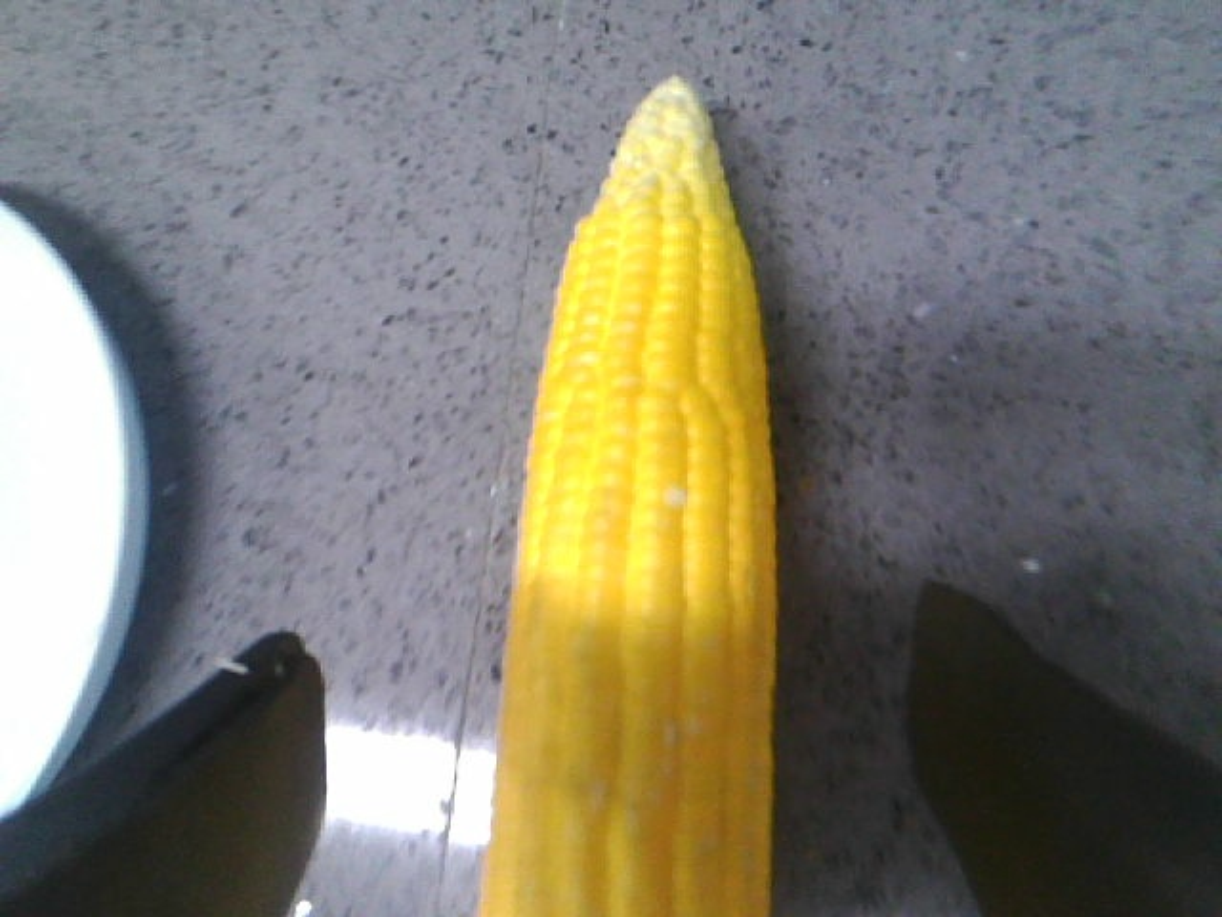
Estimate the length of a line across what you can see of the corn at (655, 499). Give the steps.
Real size ≈ 4.4 cm
Edge pixels: (526, 496), (772, 502)
Apparent size = √((772 - 526)² + (502 - 496)²) = 246 px
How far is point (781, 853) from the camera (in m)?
0.18
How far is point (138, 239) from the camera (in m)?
0.24
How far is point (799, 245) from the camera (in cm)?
21.0
